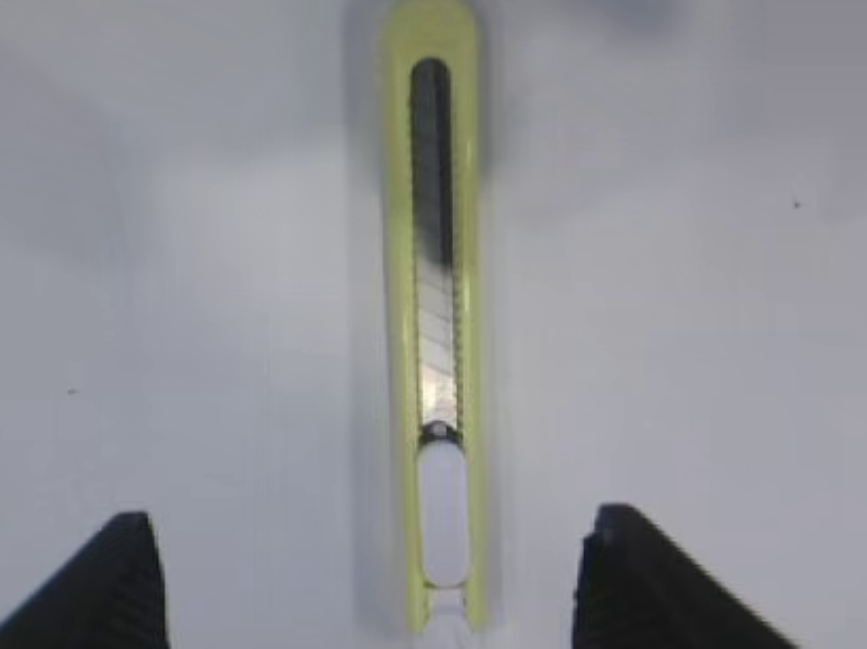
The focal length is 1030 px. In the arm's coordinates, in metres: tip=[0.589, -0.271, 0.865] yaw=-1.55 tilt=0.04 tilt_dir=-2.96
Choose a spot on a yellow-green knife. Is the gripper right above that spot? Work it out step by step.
Yellow-green knife: pixel (432, 299)
Going straight down, the gripper lands at: (354, 291)
Offset right in the picture: about 0.013 m
Offset up in the picture: about 0.002 m
Picture right, in the arm's axes = (cos(yaw), sin(yaw)) = (cos(-1.55), sin(-1.55)) = (0.021, -1.000)
Picture up, in the arm's axes = (-sin(yaw), cos(yaw)) = (1.000, 0.021)
Move = offset right * picture right + offset up * picture up = 0.013 * (0.021, -1.000) + 0.002 * (1.000, 0.021) = (0.002, -0.013) m
Goal = tip + move = (0.589, -0.271) + (0.002, -0.013) = (0.591, -0.284) m
Distance to move = sqrt(0.002^2 + (-0.013)^2) = 0.013 m
Lined up (within 0.02 m)? 0.013 < 0.02, so yes
